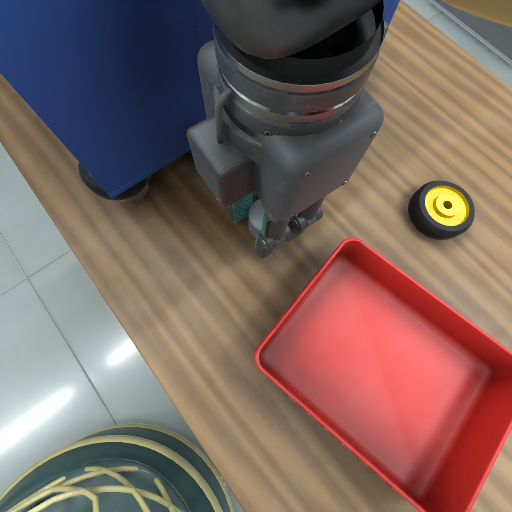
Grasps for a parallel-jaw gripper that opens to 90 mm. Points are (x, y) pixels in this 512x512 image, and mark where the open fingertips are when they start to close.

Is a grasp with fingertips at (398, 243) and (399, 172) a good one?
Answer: No

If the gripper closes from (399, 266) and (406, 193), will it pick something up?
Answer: No

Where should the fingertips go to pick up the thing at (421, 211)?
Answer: [[408, 183], [465, 245]]

